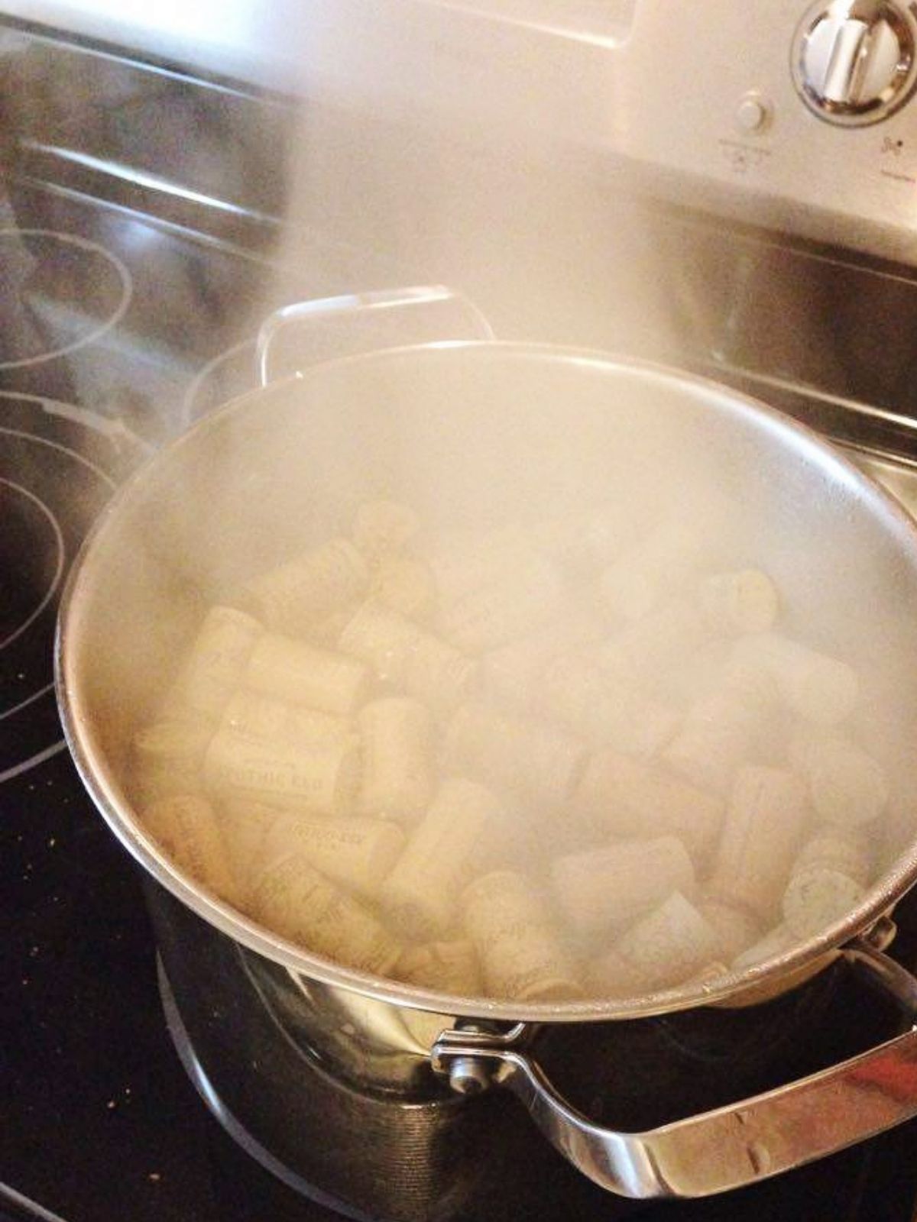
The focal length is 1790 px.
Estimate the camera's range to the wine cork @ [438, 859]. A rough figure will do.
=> 51 cm
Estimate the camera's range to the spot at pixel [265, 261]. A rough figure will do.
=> 66 cm
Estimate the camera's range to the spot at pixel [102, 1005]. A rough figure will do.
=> 49 cm
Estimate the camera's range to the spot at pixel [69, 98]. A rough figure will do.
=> 68 cm
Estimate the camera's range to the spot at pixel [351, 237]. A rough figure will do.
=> 65 cm
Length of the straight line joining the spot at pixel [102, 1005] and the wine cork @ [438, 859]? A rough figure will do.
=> 10 cm
